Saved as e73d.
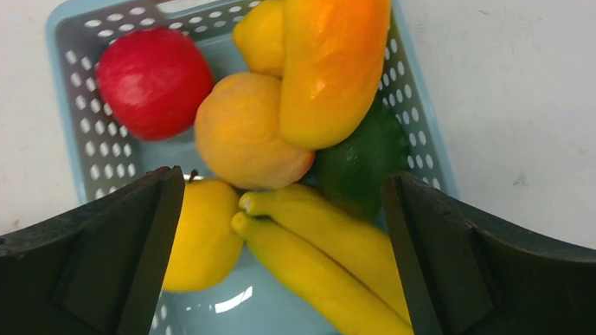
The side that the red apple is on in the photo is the left.
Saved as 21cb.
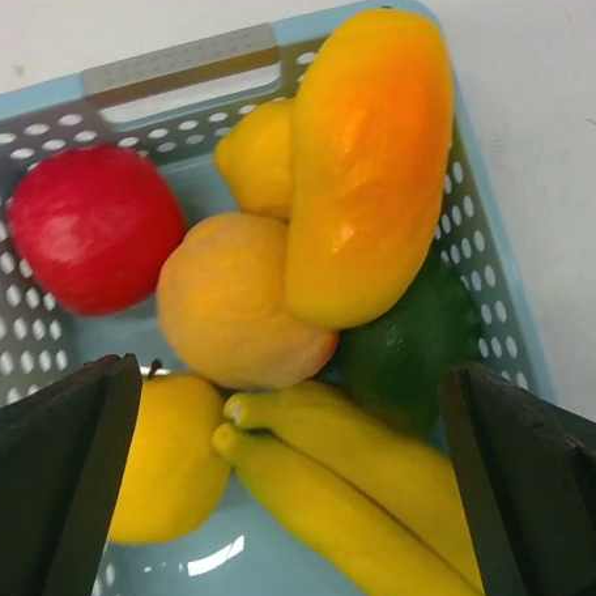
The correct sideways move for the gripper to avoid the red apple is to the right.
